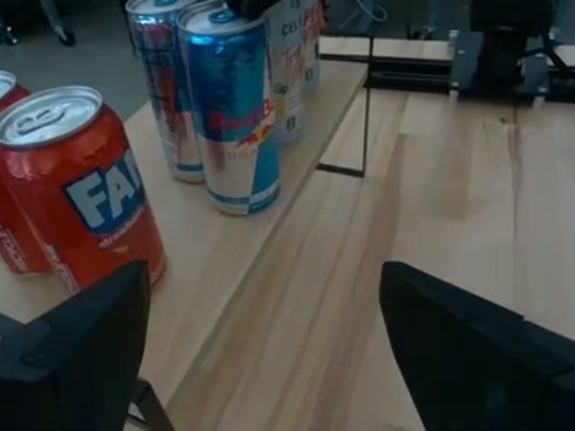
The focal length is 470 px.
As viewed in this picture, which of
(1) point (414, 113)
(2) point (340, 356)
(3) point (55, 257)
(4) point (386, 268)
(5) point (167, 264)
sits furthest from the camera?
(1) point (414, 113)

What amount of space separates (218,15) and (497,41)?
52.9 cm

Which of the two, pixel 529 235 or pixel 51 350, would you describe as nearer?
pixel 51 350

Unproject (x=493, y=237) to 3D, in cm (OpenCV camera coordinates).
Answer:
(20.9, 2.2, 50.2)

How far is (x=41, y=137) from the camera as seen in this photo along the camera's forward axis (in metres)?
0.194

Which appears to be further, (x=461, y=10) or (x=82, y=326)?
(x=461, y=10)

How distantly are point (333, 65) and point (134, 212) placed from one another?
1.058ft

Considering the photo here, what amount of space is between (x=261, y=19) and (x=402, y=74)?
534mm

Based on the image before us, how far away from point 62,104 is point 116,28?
12.251 feet

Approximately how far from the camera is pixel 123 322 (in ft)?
0.266

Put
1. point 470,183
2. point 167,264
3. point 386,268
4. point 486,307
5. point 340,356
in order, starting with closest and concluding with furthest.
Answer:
point 486,307, point 386,268, point 167,264, point 340,356, point 470,183

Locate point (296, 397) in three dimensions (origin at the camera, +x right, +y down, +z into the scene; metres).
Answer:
(0.006, 0.147, 0.384)

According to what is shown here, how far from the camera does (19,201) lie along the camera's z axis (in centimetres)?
21.0

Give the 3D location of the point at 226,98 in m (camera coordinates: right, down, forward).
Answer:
(-0.035, -0.066, 0.261)

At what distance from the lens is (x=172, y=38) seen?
27.9cm

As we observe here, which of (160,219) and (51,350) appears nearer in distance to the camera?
(51,350)

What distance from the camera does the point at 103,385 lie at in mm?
72

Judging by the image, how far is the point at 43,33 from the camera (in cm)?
347.8

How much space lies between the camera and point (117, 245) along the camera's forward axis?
0.774 ft

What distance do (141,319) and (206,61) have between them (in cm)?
18.7

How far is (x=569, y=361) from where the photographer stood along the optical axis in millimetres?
67

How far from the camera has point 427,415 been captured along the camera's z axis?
0.092 m
